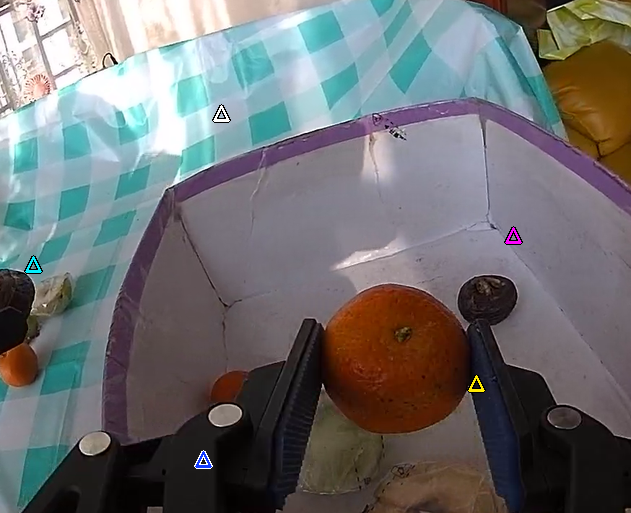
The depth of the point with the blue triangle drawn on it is 6.9 cm.
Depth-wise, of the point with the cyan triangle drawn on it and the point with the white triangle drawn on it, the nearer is the point with the cyan triangle drawn on it.
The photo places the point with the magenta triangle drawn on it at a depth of 31.9 cm.
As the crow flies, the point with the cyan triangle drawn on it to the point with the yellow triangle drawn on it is 61.8 cm.
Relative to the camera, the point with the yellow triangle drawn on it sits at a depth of 9.8 cm.
